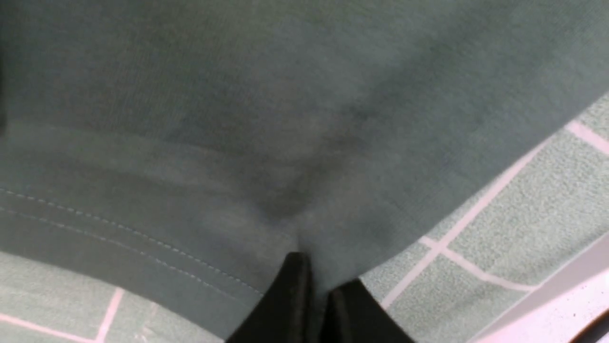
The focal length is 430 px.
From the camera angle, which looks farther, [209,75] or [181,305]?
[181,305]

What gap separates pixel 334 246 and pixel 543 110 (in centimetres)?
5.6

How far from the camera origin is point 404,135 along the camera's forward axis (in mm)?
97

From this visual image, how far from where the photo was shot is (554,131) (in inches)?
3.82

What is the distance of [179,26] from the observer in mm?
84

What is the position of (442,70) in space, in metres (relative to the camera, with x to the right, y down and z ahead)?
(0.028, -0.022, 0.088)

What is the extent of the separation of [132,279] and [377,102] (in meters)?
0.085

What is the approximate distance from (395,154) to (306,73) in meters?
0.028

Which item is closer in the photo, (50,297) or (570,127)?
(570,127)

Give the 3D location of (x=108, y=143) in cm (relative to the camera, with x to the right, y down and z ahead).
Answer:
(-4.7, -0.8, 10.1)

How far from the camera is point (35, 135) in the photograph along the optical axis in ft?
0.330

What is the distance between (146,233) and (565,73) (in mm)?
105

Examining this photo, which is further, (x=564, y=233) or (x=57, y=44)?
(x=564, y=233)

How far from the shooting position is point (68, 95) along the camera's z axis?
9.4 centimetres

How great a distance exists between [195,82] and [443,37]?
0.051 meters

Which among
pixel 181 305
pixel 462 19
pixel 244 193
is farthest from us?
pixel 181 305

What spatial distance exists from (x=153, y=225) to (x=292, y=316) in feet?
0.166

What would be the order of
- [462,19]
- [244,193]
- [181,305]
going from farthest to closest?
[181,305], [244,193], [462,19]

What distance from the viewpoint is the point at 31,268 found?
0.123 meters

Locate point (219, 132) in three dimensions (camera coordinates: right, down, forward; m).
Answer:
(-0.020, -0.010, 0.098)

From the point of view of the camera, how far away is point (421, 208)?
0.341 feet

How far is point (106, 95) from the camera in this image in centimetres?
9.4

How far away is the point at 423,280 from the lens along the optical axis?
12.8 centimetres
